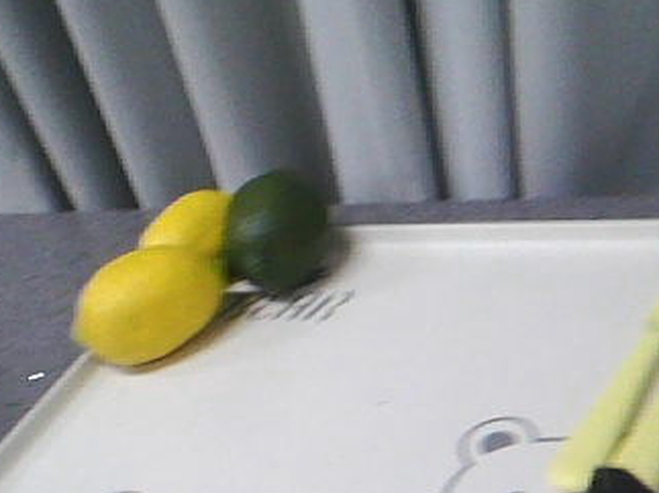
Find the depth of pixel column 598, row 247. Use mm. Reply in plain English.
Looks like 581mm.
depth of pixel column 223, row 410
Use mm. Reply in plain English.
Close to 541mm.
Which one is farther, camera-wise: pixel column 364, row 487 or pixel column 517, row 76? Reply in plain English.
Pixel column 517, row 76, I'd say.
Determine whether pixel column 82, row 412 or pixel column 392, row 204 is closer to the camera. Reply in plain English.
Should be pixel column 82, row 412.
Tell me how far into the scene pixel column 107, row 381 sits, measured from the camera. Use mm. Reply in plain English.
Maybe 595mm.
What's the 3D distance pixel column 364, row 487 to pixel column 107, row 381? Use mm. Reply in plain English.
Looks like 199mm.
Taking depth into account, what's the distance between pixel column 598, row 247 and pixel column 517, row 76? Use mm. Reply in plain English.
Estimated: 120mm.
